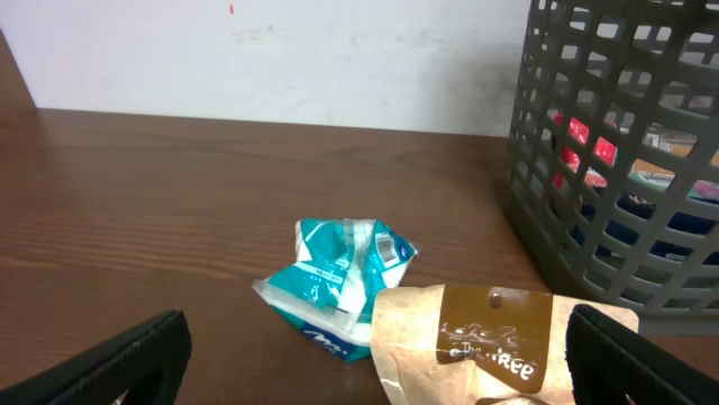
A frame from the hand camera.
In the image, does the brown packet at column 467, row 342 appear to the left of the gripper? no
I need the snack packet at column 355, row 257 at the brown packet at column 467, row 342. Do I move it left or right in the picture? right
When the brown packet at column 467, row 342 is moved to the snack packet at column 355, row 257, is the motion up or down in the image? up
